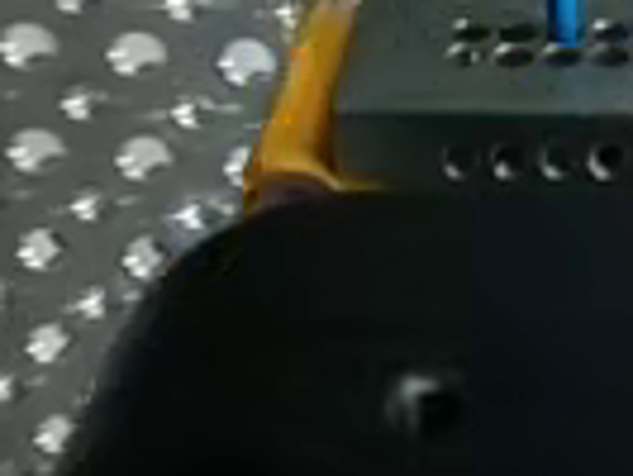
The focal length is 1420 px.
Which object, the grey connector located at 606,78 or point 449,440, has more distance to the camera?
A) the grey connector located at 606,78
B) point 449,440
A
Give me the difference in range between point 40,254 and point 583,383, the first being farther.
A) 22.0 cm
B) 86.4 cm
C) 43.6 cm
A
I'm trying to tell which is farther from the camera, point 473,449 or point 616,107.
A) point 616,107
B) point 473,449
A
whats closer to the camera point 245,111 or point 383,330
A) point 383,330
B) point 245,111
A
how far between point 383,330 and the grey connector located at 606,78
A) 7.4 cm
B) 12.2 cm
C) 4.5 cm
C
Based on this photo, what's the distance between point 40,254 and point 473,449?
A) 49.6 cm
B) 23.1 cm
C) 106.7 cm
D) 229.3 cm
B
